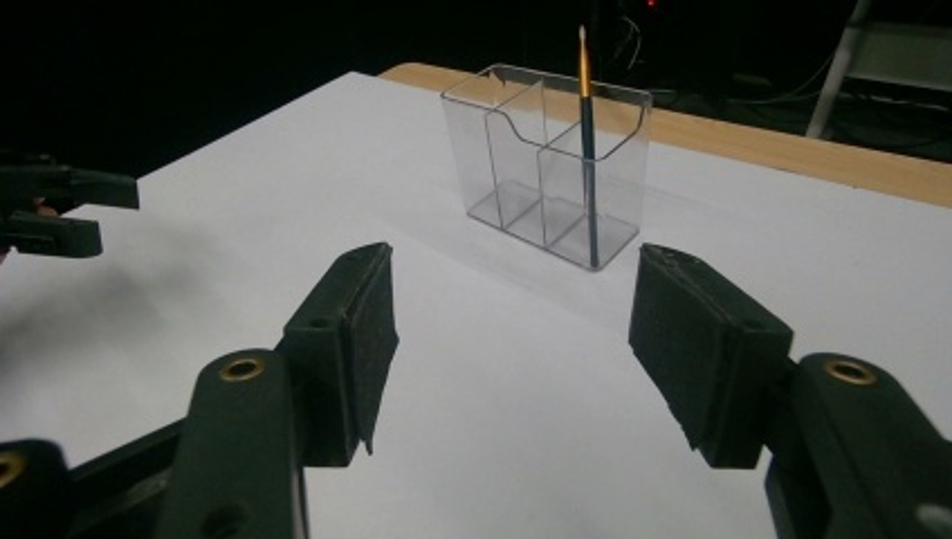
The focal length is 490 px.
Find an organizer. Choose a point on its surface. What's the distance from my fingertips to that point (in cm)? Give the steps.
Where the fingertips would meet: pixel (513, 297), depth ≈ 11.2 cm
Organizer: pixel (510, 106), depth ≈ 32.3 cm
Forward = object depth - fingertip depth = 32.3 - 11.2 = 21.1 cm
Right of the fingertips ≈ 1.5 cm
Down from the fingertips ≈ -11.4 cm
Straight-line distance = √(forward² + right² + down²) = √(21.1² + 1.5² + (-11.4)²) = 24.0 cm
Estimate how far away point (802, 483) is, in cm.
6.5
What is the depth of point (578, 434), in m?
0.25
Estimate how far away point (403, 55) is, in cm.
125.6
